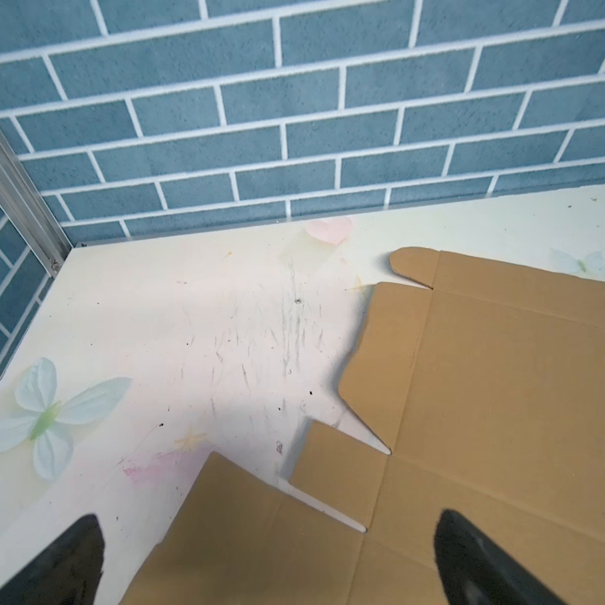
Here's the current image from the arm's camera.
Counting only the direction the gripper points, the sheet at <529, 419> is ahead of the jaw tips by 10.9 centimeters.
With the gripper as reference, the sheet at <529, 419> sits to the right.
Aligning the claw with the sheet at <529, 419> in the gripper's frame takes 17.1 centimeters right and 6.4 centimeters down.
